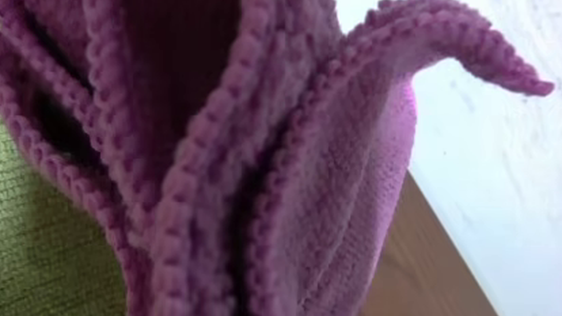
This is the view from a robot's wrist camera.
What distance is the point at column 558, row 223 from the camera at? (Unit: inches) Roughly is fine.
16 in.

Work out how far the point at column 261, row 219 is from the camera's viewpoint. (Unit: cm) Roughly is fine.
7 cm.

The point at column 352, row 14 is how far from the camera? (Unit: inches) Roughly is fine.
13 in.

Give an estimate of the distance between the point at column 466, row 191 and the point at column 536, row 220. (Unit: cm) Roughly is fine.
6 cm.

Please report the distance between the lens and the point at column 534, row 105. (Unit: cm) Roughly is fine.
33 cm.

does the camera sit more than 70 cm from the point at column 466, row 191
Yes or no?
No.

